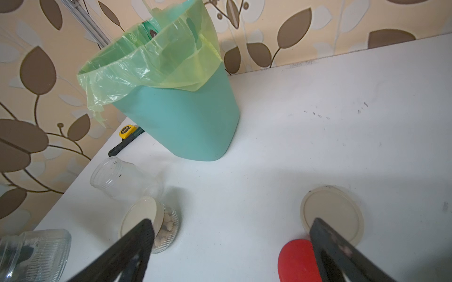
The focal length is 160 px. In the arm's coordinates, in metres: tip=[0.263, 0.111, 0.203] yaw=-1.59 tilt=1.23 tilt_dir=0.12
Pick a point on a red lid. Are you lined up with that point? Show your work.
Red lid: at (296, 261)
Spot straight below the gripper: (276, 264)
Offset right in the picture ≈ 0.025 m
Offset up in the picture ≈ 0.001 m
Picture right, in the arm's axes = (cos(yaw), sin(yaw)) = (cos(-1.59), sin(-1.59)) = (-0.019, -1.000)
Picture up, in the arm's axes = (-sin(yaw), cos(yaw)) = (1.000, -0.019)
Move = offset right · picture right + offset up · picture up = 0.025 · (-0.019, -1.000) + 0.001 · (1.000, -0.019) = (0.001, -0.025) m
Target = tip + move = (0.263, 0.111) + (0.001, -0.025) = (0.264, 0.086) m
Length of the move = √(0.001² + (-0.025)²) = 0.025 m
Lined up (within 0.02 m)? 0.025 ≥ 0.02, so no
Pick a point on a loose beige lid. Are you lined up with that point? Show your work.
Loose beige lid: at (332, 214)
Spot straight below the gripper: (276, 264)
Offset right in the picture ≈ 0.089 m
Offset up in the picture ≈ 0.054 m
Picture right, in the arm's axes = (cos(yaw), sin(yaw)) = (cos(-1.59), sin(-1.59)) = (-0.019, -1.000)
Picture up, in the arm's axes = (-sin(yaw), cos(yaw)) = (1.000, -0.019)
Move = offset right · picture right + offset up · picture up = 0.089 · (-0.019, -1.000) + 0.054 · (1.000, -0.019) = (0.052, -0.090) m
Target = tip + move = (0.263, 0.111) + (0.052, -0.090) = (0.315, 0.021) m
Length of the move = √(0.052² + (-0.090)²) = 0.104 m
Lined up (within 0.02 m)? 0.104 ≥ 0.02, so no
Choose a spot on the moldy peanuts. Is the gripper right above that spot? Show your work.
Moldy peanuts: at (167, 225)
Spot straight below the gripper: (276, 264)
Offset right in the picture ≈ -0.191 m
Offset up in the picture ≈ 0.058 m
Picture right, in the arm's axes = (cos(yaw), sin(yaw)) = (cos(-1.59), sin(-1.59)) = (-0.019, -1.000)
Picture up, in the arm's axes = (-sin(yaw), cos(yaw)) = (1.000, -0.019)
Move = offset right · picture right + offset up · picture up = -0.191 · (-0.019, -1.000) + 0.058 · (1.000, -0.019) = (0.062, 0.190) m
Target = tip + move = (0.263, 0.111) + (0.062, 0.190) = (0.325, 0.301) m
Length of the move = √(0.062² + 0.190²) = 0.200 m
Lined up (within 0.02 m)? 0.200 ≥ 0.02, so no
